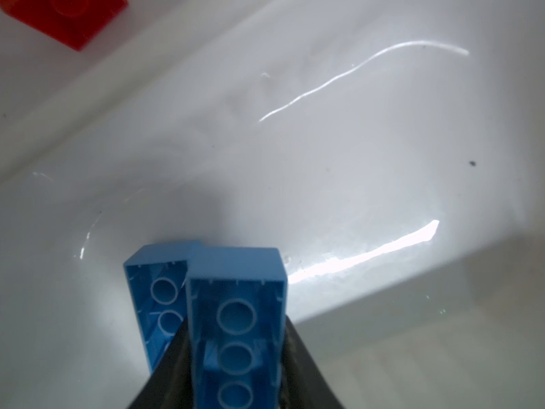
Query: If the gripper moved a little to the left in this view, would it get closer to the small red lego at (x=71, y=20)?
Result: Yes
Query: A tray lid slides in from the camera's right side. Which is hidden first: the small red lego at (x=71, y=20) or the blue lego at (x=236, y=280)?
Result: The blue lego
Query: If y counts upward from the bottom of the image, does min(y of the small red lego at (x=71, y=20), y of the blue lego at (x=236, y=280)) equal the y of the small red lego at (x=71, y=20)?
Result: No
